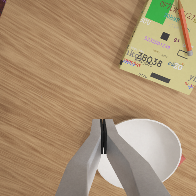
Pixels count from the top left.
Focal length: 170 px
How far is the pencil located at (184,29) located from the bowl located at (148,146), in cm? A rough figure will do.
26 cm
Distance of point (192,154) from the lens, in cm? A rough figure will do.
43 cm
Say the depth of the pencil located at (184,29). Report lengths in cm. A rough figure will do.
30 cm
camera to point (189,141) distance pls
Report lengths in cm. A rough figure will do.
42 cm
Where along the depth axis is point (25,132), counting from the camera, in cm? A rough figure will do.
40 cm
